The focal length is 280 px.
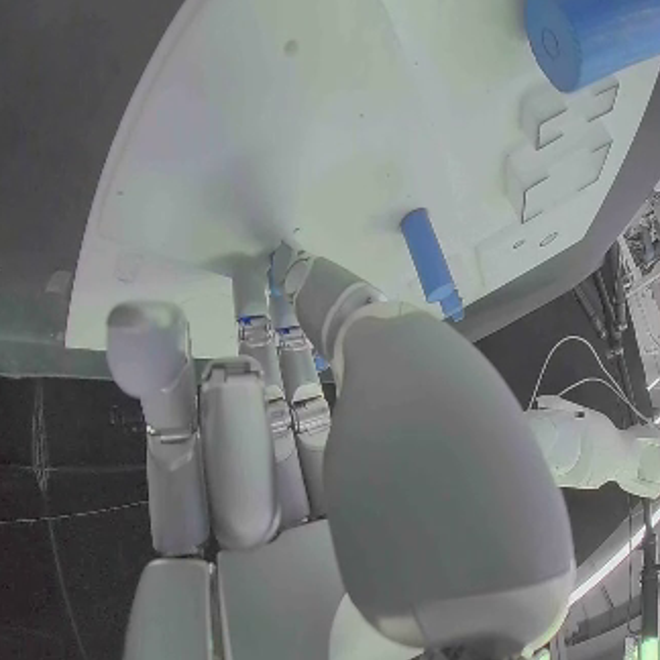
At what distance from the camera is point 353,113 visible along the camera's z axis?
0.312 ft

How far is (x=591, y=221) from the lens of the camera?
0.228 meters

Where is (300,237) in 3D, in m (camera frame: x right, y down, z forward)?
(-0.016, -0.040, 0.146)

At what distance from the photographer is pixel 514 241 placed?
8.36 inches

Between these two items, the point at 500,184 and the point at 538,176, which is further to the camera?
the point at 500,184

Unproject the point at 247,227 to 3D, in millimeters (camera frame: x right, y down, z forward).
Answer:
(-40, -40, 128)

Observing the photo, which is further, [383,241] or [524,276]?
[524,276]

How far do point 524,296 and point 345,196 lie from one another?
48.0 centimetres

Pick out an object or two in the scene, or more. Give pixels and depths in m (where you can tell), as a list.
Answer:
- oblong peg [430, 259]: 0.131 m
- cylinder [597, 27]

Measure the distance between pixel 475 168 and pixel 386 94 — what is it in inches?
2.93

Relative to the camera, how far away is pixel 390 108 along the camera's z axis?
0.096 metres

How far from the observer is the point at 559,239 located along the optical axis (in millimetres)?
246

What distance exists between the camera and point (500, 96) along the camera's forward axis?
96mm

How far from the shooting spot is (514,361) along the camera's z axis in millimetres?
683

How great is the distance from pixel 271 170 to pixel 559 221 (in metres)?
0.265

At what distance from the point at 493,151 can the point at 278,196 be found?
11.8 cm

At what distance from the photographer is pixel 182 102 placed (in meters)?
0.072

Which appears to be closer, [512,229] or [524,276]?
[512,229]
